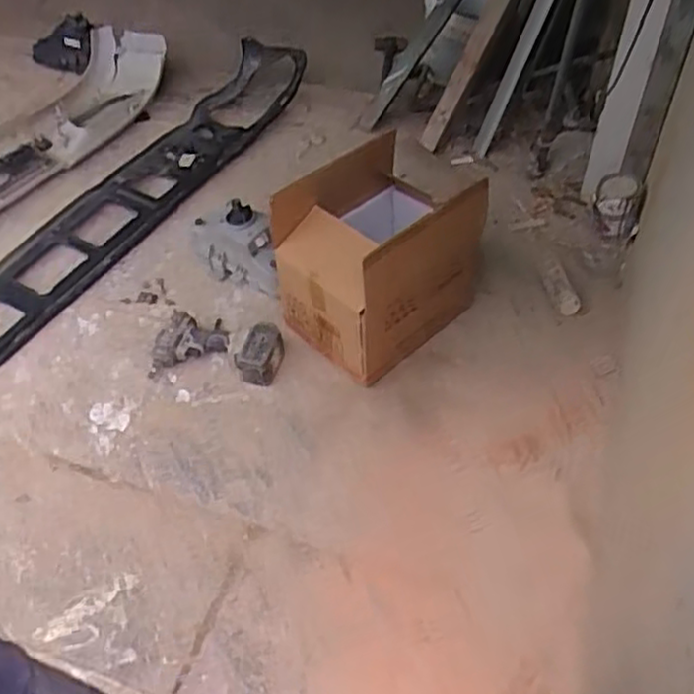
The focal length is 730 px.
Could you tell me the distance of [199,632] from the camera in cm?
120.7

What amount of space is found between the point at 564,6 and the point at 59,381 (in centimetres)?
151.5

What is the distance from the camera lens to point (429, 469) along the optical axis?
1.38 m

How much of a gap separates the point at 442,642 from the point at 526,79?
1.55 m

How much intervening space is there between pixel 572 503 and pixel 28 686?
1122 mm

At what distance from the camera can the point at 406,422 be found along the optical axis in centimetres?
145.0

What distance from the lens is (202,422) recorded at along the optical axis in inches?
58.14

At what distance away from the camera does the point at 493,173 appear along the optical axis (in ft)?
6.66

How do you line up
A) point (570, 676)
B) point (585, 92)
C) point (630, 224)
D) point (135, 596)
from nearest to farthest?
point (570, 676), point (135, 596), point (630, 224), point (585, 92)

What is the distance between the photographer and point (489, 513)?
52.16 inches

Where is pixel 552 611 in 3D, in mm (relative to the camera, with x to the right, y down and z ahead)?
(332, 428, 1186)

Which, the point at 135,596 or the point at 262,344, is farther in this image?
the point at 262,344

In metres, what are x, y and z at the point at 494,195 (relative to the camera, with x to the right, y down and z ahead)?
(0.383, -0.393, 1.908)

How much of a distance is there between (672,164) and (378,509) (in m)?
1.07

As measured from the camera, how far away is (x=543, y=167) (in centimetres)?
193.5

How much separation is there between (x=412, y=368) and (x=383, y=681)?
626mm

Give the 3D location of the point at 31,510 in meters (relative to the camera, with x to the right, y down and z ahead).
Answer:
(-0.588, 0.304, 1.366)

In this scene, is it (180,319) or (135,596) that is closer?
(135,596)

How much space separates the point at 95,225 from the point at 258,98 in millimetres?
703

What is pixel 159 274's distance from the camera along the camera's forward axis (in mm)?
1760

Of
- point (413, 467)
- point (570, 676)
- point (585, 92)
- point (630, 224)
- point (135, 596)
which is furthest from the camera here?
point (585, 92)

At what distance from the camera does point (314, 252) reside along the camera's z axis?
149.8cm

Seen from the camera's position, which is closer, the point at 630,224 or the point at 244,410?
the point at 244,410
